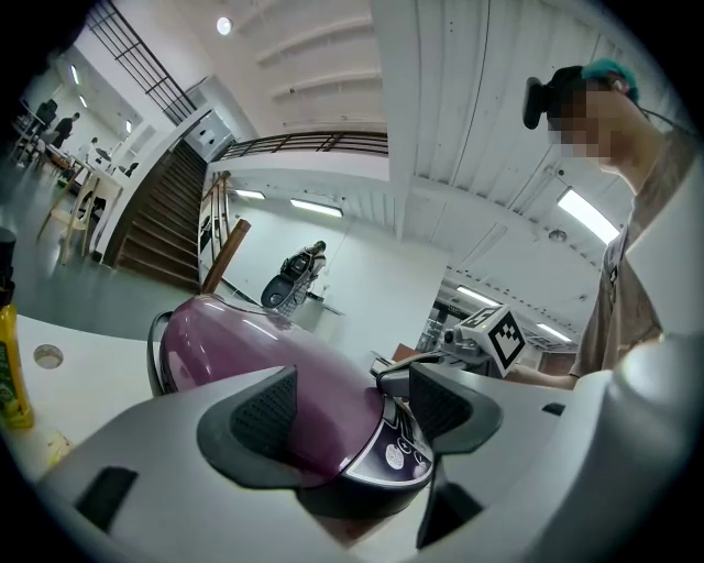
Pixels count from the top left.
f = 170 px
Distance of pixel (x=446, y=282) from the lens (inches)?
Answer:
139.5 in.
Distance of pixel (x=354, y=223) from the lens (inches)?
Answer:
127.8 in.
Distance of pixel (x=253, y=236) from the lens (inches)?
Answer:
148.0 in.
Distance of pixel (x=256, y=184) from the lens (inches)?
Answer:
138.2 in.
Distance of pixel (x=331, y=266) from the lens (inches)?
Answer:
121.1 in.
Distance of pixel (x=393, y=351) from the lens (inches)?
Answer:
98.0 in.
